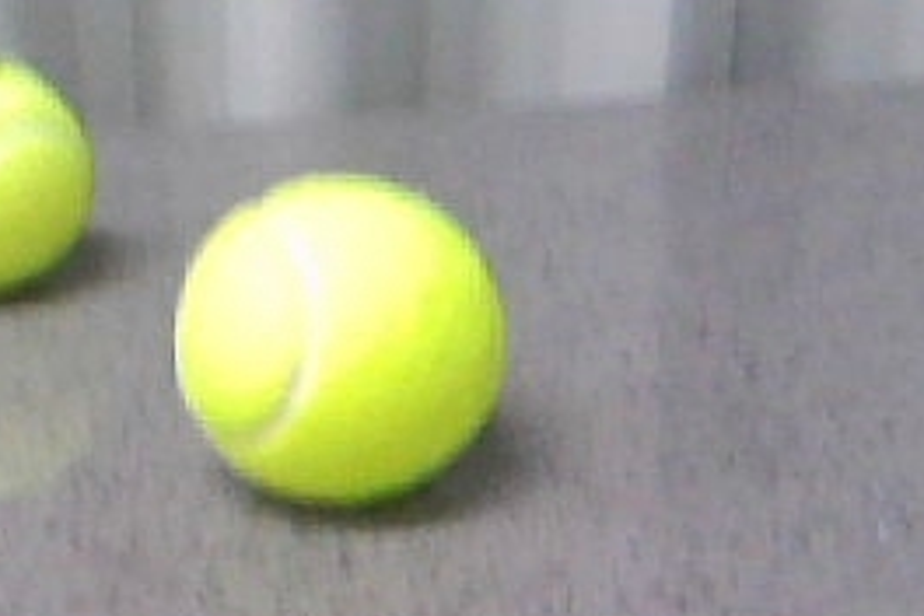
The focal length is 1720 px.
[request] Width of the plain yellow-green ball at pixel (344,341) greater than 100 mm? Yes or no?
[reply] No.
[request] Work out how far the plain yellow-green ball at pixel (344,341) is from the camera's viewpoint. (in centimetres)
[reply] 32.5 cm.
